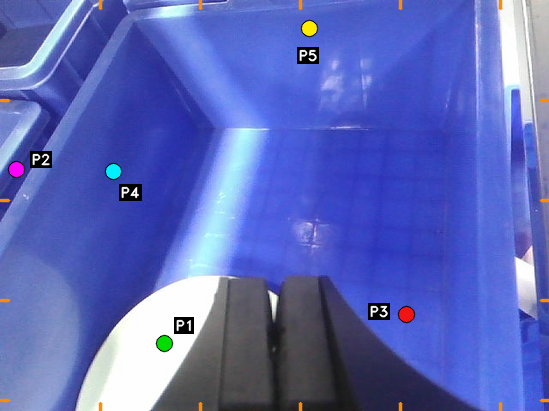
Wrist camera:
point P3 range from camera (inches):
15
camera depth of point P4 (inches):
16
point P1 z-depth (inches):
16
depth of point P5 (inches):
16
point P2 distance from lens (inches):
15
